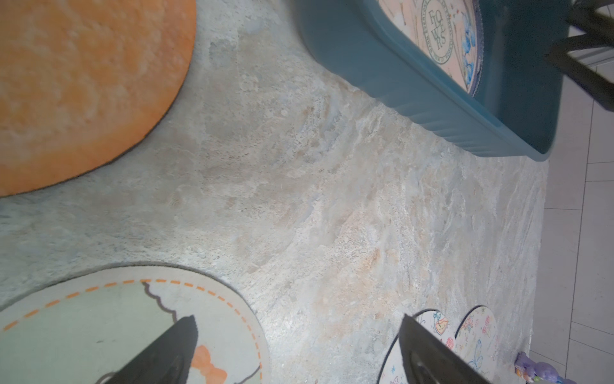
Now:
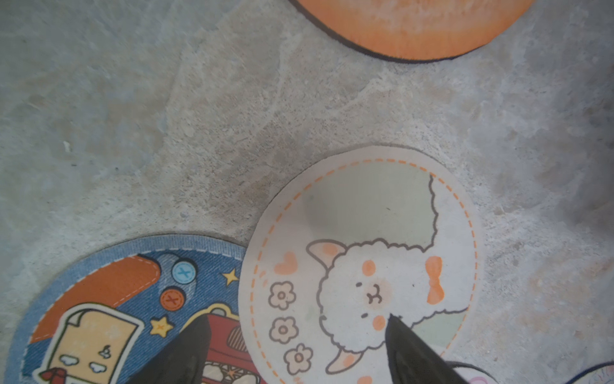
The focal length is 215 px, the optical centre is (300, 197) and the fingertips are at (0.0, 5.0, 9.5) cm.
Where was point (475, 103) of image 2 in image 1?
[170, 191]
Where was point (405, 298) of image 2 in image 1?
out of view
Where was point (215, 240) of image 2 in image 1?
out of view
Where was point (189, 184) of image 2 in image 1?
out of view
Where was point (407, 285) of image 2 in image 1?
out of view
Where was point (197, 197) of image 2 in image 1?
out of view
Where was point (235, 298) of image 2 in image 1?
out of view
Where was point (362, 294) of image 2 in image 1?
out of view
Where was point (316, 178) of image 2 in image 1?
out of view
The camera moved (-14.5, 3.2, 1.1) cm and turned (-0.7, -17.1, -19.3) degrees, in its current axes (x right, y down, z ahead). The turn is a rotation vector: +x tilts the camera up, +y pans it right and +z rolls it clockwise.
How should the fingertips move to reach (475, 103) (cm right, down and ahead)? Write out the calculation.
Same point in image 1: (170, 191)
Lens distortion: small
With the camera's turn undone = (170, 191) rotated by (0.7, 17.1, 19.3) degrees = (253, 161)
Disparity in x = 253 - 475 = -222 px
Pixels from centre = 253 - 300 = -47 px
Depth = (focal length * move right - pixels from centre * move ahead) / disparity = (215 * (-14.5) - (-47) * 1.1) / (-222) = (-3117.5 - (-51.7)) / (-222) = -3065.8 / (-222) = 13.8 cm
Right of the camera: about 11.3 cm
Down from the camera: about -5.7 cm
From the fingertips = (right, down, depth) - fingertips = (11.3, -5.7, 13.8) - (0.0, 5.0, 9.5) = (11.3, -10.7, 4.3) cm
Would the fingertips close on that exact spot? no
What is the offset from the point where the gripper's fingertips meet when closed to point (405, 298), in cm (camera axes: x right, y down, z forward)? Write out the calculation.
Same point in image 1: out of view, so can't triangulate
Depth: about 15.3 cm
Right of the camera: about 7.5 cm
Down from the camera: about 6.8 cm
From the fingertips = (right, down, depth) - fingertips = (7.5, 6.8, 15.3) - (0.0, 5.0, 9.5) = (7.5, 1.8, 5.8) cm
Would the fingertips close on that exact spot? no
